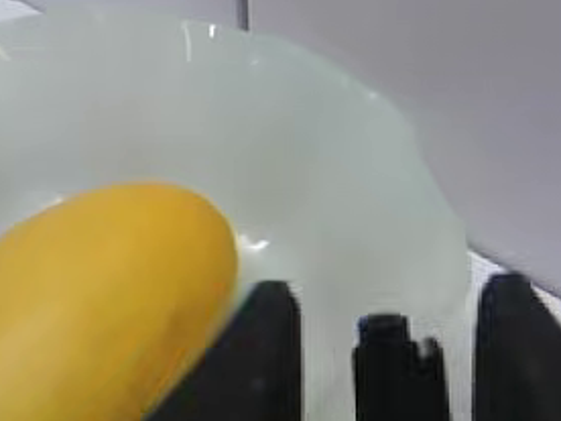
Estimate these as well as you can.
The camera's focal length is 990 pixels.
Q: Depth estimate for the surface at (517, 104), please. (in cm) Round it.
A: 29
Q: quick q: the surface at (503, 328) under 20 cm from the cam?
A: Yep.
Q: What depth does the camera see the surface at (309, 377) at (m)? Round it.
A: 0.30
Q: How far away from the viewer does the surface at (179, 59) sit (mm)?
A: 350
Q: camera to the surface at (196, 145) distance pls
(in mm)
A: 351
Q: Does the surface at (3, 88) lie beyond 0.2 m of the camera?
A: Yep.
